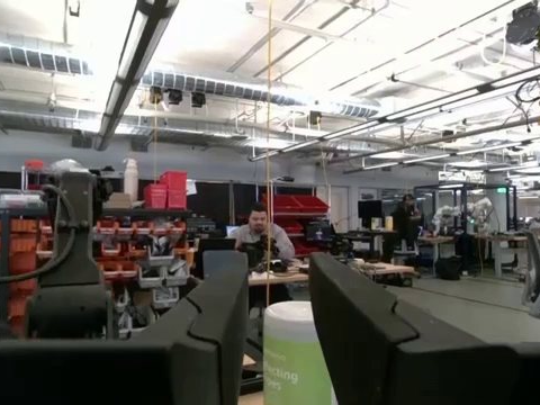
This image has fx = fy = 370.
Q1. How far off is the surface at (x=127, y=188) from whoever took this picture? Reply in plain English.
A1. That's 227 cm.

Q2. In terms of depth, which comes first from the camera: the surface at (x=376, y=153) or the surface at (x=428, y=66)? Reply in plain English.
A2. The surface at (x=428, y=66) is in front.

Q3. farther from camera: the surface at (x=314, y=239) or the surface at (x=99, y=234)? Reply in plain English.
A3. The surface at (x=314, y=239) is deeper.

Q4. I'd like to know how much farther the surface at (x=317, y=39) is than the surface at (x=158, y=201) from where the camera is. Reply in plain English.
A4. Just about 139 cm.

